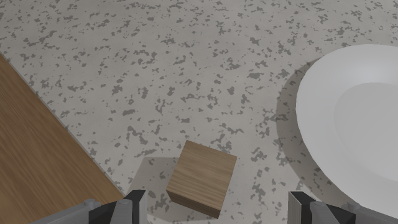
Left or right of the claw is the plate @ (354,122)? right
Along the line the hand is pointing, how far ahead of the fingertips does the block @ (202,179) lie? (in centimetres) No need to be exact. about 6 cm
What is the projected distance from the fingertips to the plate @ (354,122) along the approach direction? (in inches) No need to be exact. about 5 in
